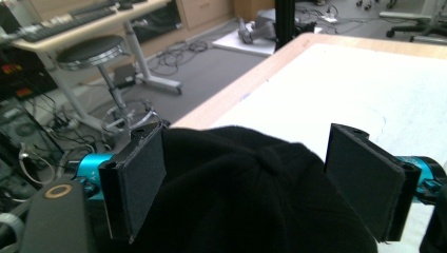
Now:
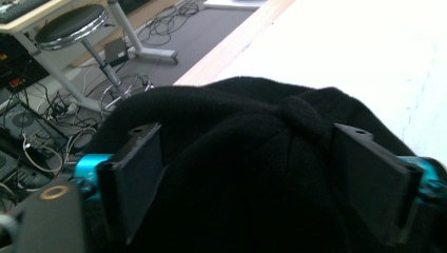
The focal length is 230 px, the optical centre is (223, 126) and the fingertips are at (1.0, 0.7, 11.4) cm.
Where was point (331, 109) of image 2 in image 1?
[295, 157]
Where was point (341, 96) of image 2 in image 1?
[303, 150]
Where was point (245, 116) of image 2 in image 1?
[234, 155]
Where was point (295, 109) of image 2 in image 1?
[264, 154]
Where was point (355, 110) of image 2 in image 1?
[312, 160]
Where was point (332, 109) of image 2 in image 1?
[295, 157]
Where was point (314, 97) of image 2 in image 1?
[285, 148]
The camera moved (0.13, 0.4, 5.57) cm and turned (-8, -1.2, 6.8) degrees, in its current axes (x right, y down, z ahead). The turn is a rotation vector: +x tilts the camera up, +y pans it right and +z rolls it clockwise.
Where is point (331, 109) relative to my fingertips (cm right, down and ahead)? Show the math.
Match in image 1: (295, 157)
Lens distortion: small
Corrected for the turn = (295, 157) rotated by (8, 1.2, -6.8) degrees = (301, 116)
Parallax in x = 301 − 331 = -30 px
Pixels from centre = 301 − 223 = 78 px
Depth = (focal length × move right − pixels from centre × move ahead) ÷ parallax = (230 × 0.13 − 78 × 5.57) ÷ (-30) = (29.9 − 434.46) ÷ (-30) = -404.56 ÷ (-30) = 13.5 cm
Right of the camera = (x − centre x) × depth ÷ focal length = (331 − 223) × 13.5 ÷ 230 = 6.3 cm
Down from the camera = (y − centre y) × depth ÷ focal length = (109 − 126) × 13.5 ÷ 230 = -1.0 cm
From the fingertips = (right, down, depth) − fingertips = (6.3, -1.0, 13.5) − (1.0, 0.7, 11.4) = (5.3, -1.7, 2.1) cm
Between the fingers? no
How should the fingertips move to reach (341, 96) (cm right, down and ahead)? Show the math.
Match in image 1: (303, 150)
Lens distortion: small
Corrected for the turn = (303, 150) rotated by (8, 1.2, -6.8) degrees = (309, 108)
Parallax in x = 309 − 341 = -32 px
Pixels from centre = 309 − 223 = 86 px
Depth = (focal length × move right − pixels from centre × move ahead) ÷ parallax = (230 × 0.13 − 86 × 5.57) ÷ (-32) = (29.9 − 479.02) ÷ (-32) = -449.12 ÷ (-32) = 14.0 cm
Right of the camera = (x − centre x) × depth ÷ focal length = (341 − 223) × 14.0 ÷ 230 = 7.2 cm
Down from the camera = (y − centre y) × depth ÷ focal length = (96 − 126) × 14.0 ÷ 230 = -1.8 cm
From the fingertips = (right, down, depth) − fingertips = (7.2, -1.8, 14.0) − (1.0, 0.7, 11.4) = (6.2, -2.5, 2.6) cm
Between the fingers? no
